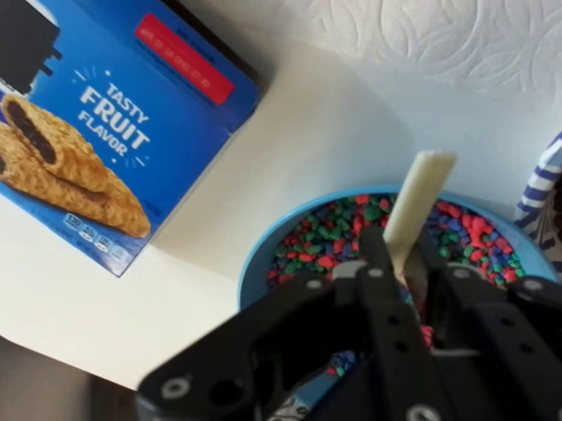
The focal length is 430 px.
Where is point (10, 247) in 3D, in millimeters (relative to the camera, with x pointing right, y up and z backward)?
(-223, -30, -374)

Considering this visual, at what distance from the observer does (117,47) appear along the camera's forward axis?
0.21 meters

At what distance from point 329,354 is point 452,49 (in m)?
0.17

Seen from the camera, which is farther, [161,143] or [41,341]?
[41,341]

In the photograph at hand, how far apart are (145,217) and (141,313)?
143 millimetres

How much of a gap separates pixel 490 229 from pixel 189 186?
0.16m

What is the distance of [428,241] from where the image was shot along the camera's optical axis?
15.0cm

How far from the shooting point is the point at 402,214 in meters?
0.14

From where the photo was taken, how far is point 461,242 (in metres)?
0.23

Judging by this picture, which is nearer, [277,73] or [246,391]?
[246,391]

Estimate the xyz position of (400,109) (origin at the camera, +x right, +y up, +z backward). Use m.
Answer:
(0.067, 0.057, -0.235)

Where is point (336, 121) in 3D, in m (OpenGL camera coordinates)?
(0.032, 0.052, -0.248)

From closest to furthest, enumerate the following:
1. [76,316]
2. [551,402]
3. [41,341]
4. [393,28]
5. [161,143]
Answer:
[551,402]
[393,28]
[161,143]
[76,316]
[41,341]

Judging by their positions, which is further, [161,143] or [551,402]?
[161,143]

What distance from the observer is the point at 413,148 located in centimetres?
24.4

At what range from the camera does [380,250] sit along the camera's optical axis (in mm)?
145

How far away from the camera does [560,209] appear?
0.23 metres

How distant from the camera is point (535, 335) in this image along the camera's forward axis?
0.294 ft

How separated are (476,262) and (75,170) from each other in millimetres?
234

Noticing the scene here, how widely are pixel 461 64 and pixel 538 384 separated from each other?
0.606 feet

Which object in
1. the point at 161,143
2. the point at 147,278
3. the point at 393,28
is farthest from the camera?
the point at 147,278

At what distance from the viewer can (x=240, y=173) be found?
28.2 centimetres

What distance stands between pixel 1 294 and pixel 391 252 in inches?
15.34
